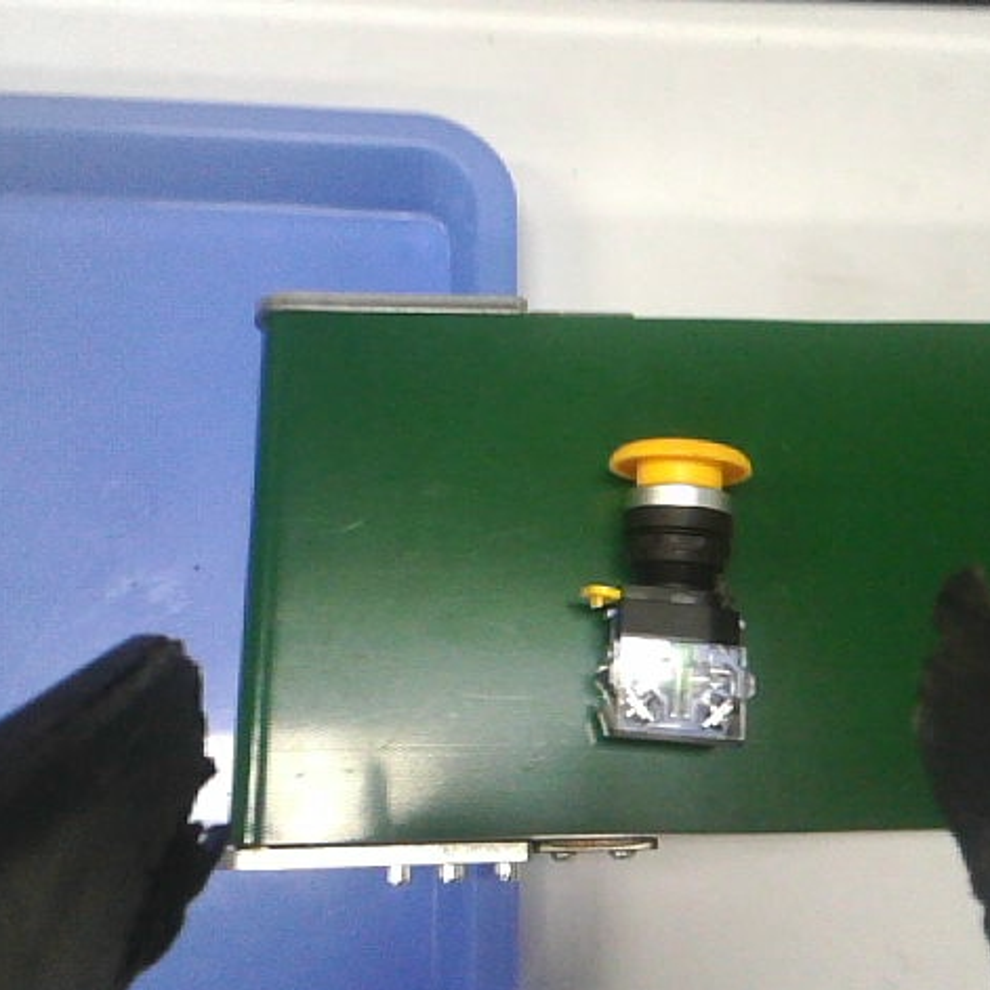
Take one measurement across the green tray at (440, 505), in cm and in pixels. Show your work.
Actual size ≈ 14.6 cm
Edge pixels: (735, 322), (735, 831)
Apparent size = 831 − 322 = 509 px
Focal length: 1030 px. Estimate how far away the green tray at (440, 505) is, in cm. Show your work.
Depth = focal length × actual size ÷ apparent size = 1030 × 14.6 ÷ 509 = 29.5 cm
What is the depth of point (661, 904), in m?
0.33
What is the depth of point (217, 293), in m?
0.37
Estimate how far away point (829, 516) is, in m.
0.30
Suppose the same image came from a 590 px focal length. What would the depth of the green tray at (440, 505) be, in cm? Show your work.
Depth = focal length × actual size ÷ apparent size = 590 × 14.6 ÷ 509 = 16.9 cm
